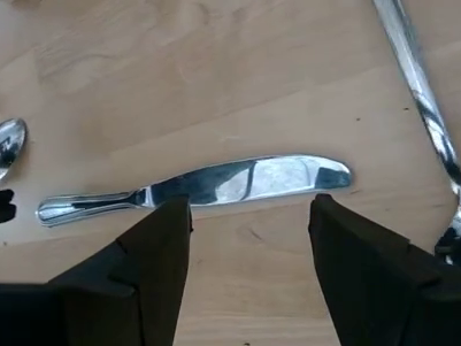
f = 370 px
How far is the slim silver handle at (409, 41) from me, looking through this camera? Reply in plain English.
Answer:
The slim silver handle at (409, 41) sits about 0.132 m away.
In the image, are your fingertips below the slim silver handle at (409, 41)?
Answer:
Yes.
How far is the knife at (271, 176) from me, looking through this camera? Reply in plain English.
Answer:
The knife sits about 0.163 m away.
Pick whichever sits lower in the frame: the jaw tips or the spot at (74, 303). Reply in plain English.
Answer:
The spot at (74, 303) is lower in the frame.
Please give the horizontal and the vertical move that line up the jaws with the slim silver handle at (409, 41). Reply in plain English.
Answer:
Correction is 0.059 m to the right and 0.043 m up.
